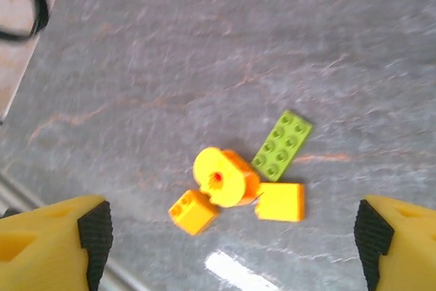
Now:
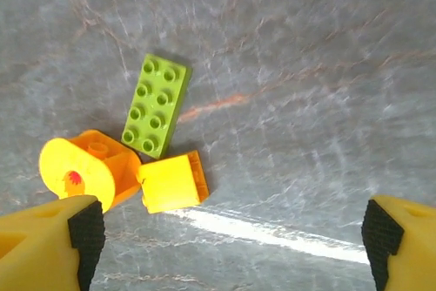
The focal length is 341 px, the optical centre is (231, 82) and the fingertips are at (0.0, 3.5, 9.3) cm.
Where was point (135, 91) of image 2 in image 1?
[271, 132]
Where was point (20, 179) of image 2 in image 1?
[166, 170]
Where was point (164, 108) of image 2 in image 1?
[289, 149]
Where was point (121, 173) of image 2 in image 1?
[248, 184]
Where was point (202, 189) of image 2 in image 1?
[301, 213]
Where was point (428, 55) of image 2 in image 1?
out of view
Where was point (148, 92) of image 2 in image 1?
[280, 135]
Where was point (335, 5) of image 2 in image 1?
[428, 112]
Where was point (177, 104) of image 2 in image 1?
[298, 149]
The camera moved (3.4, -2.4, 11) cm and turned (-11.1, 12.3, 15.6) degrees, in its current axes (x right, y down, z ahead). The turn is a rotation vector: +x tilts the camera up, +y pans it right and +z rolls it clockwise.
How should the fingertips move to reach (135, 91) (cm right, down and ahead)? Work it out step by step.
In image 1: (271, 132)
Lens distortion: small
With the camera's turn undone = (271, 132) rotated by (11.1, -12.3, -15.6) degrees = (201, 64)
Parallax in x = 201 - 135 = 66 px
Pixels from centre = 201 - 231 = -30 px
Depth = (focal length × move right - pixels from centre × move ahead) / parallax = (341 × 3.4 - (-30) × 11) / 66 = (1159.4 - (-330)) / 66 = 1489.4 / 66 = 22.6 cm
Right of the camera = (x - centre x) × depth / focal length = (135 - 231) × 22.6 / 341 = -6.4 cm
Down from the camera = (y - centre y) × depth / focal length = (91 - 82) × 22.6 / 341 = 0.6 cm
Offset = (right, down, depth) - fingertips = (-6.4, 0.6, 22.6) - (0.0, 3.5, 9.3) = (-6.4, -2.9, 13.3) cm
Would closing now pinch that exact spot? no
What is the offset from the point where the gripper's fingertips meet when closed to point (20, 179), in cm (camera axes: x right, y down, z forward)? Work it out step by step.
In image 1: (166, 170)
Lens distortion: small
With the camera's turn undone = (166, 170) rotated by (11.1, -12.3, -15.6) degrees = (109, 130)
Parallax in x = 109 - 20 = 89 px
Pixels from centre = 109 - 231 = -122 px
Depth = (focal length × move right - pixels from centre × move ahead) / parallax = (341 × 3.4 - (-122) × 11) / 89 = (1159.4 - (-1342)) / 89 = 2501.4 / 89 = 28.1 cm
Right of the camera ≈ -17.6 cm
Down from the camera ≈ 8.0 cm
Offset = (right, down, depth) - fingertips = (-17.6, 8.0, 28.1) - (0.0, 3.5, 9.3) = (-17.6, 4.5, 18.8) cm
Would closing now pinch that exact spot? no
